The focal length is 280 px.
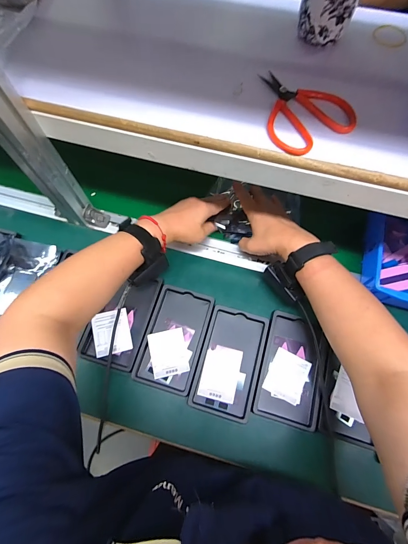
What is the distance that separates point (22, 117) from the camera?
0.335 metres

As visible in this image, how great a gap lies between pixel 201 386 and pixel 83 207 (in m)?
0.371

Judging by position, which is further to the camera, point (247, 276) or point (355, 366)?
point (247, 276)

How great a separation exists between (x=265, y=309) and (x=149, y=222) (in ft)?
0.790

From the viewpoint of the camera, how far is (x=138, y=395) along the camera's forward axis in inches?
16.48

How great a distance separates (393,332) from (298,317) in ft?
0.477

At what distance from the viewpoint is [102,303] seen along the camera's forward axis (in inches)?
13.95

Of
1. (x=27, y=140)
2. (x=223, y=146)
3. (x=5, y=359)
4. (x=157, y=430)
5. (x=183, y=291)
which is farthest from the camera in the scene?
(x=183, y=291)

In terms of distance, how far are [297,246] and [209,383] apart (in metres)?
0.248

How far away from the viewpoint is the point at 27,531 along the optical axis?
0.520 feet

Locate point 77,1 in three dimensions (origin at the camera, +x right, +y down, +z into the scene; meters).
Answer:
(-0.193, -0.413, 0.423)

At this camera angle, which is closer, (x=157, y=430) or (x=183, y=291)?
(x=157, y=430)

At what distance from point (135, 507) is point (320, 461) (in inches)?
11.25

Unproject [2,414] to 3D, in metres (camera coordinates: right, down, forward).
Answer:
(-0.153, 0.108, 0.210)

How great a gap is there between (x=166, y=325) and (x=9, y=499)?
30.2cm

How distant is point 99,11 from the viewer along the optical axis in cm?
43.4

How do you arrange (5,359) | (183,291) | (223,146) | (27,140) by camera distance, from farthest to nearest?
(183,291), (27,140), (223,146), (5,359)

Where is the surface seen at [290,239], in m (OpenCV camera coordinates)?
(0.129, -0.049, 0.413)

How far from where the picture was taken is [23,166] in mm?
387

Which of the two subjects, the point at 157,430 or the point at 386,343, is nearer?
the point at 386,343

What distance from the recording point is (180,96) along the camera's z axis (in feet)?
1.419

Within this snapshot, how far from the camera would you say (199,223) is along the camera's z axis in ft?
1.472

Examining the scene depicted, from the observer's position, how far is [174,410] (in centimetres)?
41.7
